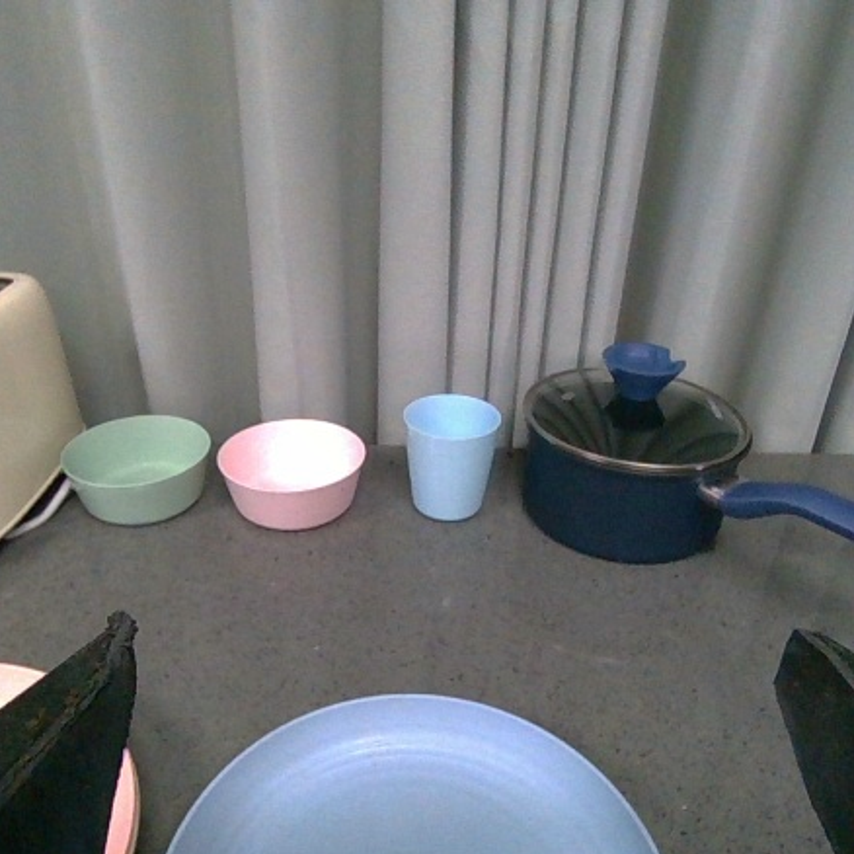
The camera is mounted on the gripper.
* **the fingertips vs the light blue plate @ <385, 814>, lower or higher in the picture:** higher
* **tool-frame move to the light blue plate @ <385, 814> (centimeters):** 1.0 to the left, 27.0 down and 17.5 forward
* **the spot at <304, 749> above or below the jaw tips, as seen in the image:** below
